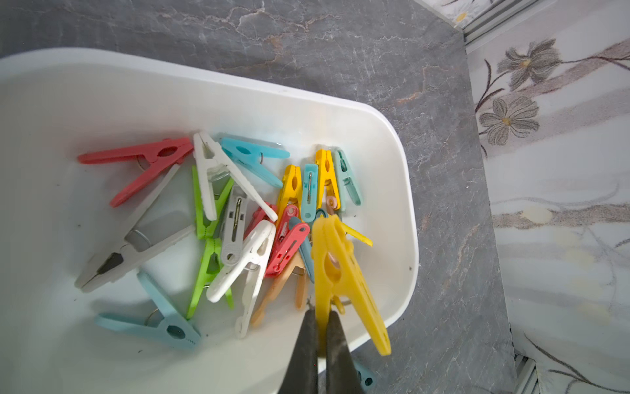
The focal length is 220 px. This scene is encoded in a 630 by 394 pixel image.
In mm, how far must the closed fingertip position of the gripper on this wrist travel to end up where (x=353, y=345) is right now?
69

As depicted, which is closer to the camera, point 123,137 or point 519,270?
point 123,137

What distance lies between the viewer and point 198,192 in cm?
15.1

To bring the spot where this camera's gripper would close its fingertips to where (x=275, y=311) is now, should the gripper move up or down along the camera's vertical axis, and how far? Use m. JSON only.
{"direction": "down", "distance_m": 0.038}

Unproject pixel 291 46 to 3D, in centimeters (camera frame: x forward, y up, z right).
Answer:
(21.8, 13.8, -2.8)

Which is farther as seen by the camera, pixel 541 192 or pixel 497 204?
pixel 497 204

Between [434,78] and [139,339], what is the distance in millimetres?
478

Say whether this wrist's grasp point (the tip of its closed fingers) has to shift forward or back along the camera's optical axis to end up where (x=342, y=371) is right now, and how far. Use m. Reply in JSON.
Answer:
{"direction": "back", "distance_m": 0.034}

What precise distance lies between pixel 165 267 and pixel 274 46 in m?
0.195

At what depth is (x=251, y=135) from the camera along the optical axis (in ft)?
0.561

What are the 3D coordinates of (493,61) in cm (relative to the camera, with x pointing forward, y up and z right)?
(50.5, 28.8, 39.9)

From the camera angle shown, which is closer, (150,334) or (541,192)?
(150,334)

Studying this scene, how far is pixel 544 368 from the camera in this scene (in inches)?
19.52

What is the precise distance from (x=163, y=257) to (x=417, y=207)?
29.7cm

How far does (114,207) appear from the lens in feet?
0.426

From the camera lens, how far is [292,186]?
18.4cm

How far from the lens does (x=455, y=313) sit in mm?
346

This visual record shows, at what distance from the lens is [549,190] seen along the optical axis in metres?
0.456

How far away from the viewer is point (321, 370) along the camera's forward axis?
63 mm

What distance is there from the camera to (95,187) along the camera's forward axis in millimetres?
127

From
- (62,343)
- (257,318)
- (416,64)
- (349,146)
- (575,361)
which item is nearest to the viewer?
(62,343)

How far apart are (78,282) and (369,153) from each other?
20.9 cm

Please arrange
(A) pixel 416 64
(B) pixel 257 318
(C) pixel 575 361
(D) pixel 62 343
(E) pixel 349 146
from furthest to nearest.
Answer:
(C) pixel 575 361 → (A) pixel 416 64 → (E) pixel 349 146 → (B) pixel 257 318 → (D) pixel 62 343

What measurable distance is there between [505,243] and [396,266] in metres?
0.500

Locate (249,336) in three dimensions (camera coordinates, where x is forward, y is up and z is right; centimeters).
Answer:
(16.1, -9.7, -5.1)

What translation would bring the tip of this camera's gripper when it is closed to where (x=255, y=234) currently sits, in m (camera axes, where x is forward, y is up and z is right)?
(0.057, 0.025, -0.045)

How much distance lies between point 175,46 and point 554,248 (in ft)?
2.291
